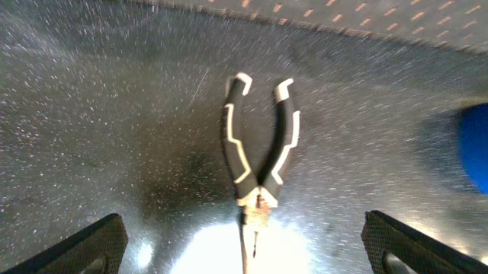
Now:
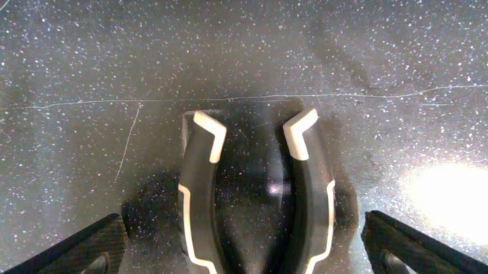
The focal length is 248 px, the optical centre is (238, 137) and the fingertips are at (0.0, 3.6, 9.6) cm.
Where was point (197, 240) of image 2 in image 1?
[233, 129]
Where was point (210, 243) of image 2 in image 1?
[239, 132]
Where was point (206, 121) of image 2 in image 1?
[243, 75]
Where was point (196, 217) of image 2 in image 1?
[234, 118]
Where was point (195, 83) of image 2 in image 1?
[235, 64]
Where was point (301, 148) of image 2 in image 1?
[284, 94]
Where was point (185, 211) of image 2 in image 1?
[229, 115]
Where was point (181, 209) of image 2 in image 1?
[226, 115]
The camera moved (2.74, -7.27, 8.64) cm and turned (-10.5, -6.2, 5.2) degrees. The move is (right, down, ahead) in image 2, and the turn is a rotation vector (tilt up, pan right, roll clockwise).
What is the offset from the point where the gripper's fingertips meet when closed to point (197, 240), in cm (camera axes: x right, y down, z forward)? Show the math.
Match in image 1: (233, 129)
Lens distortion: small
Without the rotation = (233, 129) rotated by (10.5, 6.2, -5.2) degrees = (257, 82)
Disparity in y = 82 - 240 = -158 px
Pixels from centre = 82 - 137 = -55 px
Depth = (focal length × move down - pixels from centre × move ahead) / disparity = (248 × (-7.27) - (-55) × 8.64) / (-158) = (-1802.96 - (-475.2)) / (-158) = -1327.76 / (-158) = 8.4 cm
Right of the camera = (x - centre x) × depth / focal length = (197 - 238) × 8.4 / 248 = -1.4 cm
Down from the camera = (y - centre y) × depth / focal length = (240 - 137) × 8.4 / 248 = 3.5 cm
Offset = (right, down, depth) - fingertips = (-1.4, 3.5, 8.4) - (0.0, 3.6, 9.6) = (-1.4, -0.1, -1.2) cm
Between the fingers? yes
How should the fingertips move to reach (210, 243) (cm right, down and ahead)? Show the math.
Match in image 1: (239, 132)
Lens distortion: small
Without the rotation = (239, 132) rotated by (10.5, 6.2, -5.2) degrees = (264, 84)
Disparity in y = 84 - 243 = -159 px
Pixels from centre = 84 - 137 = -53 px
Depth = (focal length × move down - pixels from centre × move ahead) / disparity = (248 × (-7.27) - (-53) × 8.64) / (-159) = (-1802.96 - (-457.92)) / (-159) = -1345.04 / (-159) = 8.5 cm
Right of the camera = (x - centre x) × depth / focal length = (210 - 238) × 8.5 / 248 = -1.0 cm
Down from the camera = (y - centre y) × depth / focal length = (243 - 137) × 8.5 / 248 = 3.6 cm
Offset = (right, down, depth) - fingertips = (-1.0, 3.6, 8.5) - (0.0, 3.6, 9.6) = (-1.0, 0.0, -1.1) cm
Between the fingers? yes
